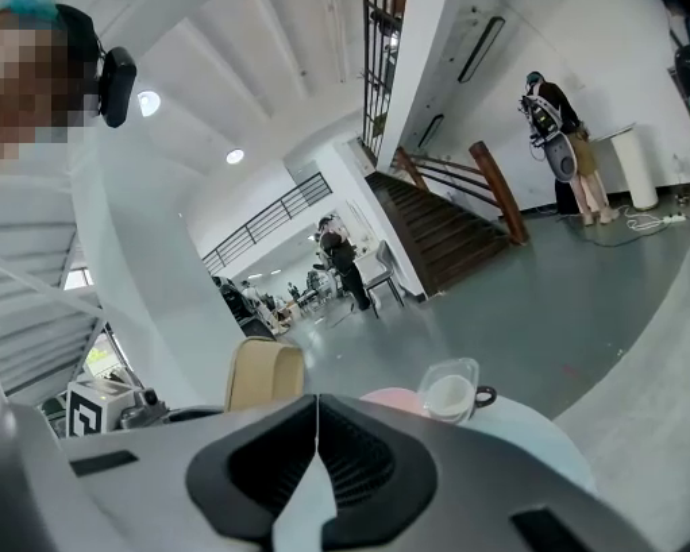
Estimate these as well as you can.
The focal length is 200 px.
Using depth, how far is the spot at <384, 155> from the spot at <342, 168> (meters)?
3.00 m

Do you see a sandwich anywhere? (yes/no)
no

How much distance separates the camera from the spot at <504, 320> (meters)?
1.19 m

Is the distance from the camera to the container at <266, 375> smaller than the distance from the camera to the spot at <426, 201>? (yes/no)
yes

